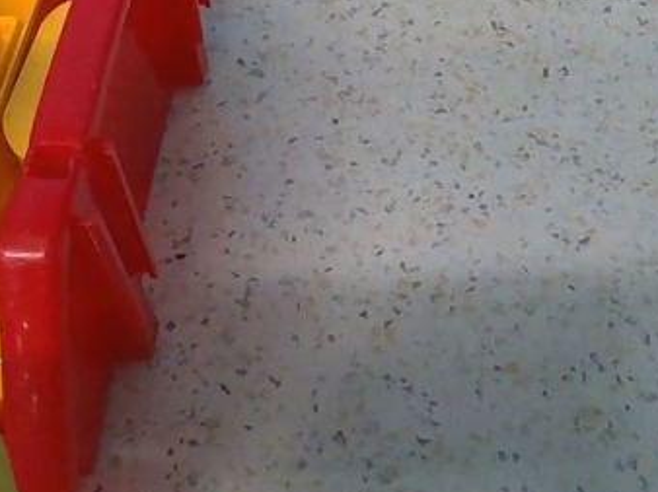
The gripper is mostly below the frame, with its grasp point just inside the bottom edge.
### What translation, sideways and vertical only, points the jaws at the red bin near (100, 102)? (Unit: cm)
Left by 5.1 centimetres, then up by 2.5 centimetres

### At what distance from the camera does the red bin near (100, 102) appear? (Unit: cm)
13.8 centimetres

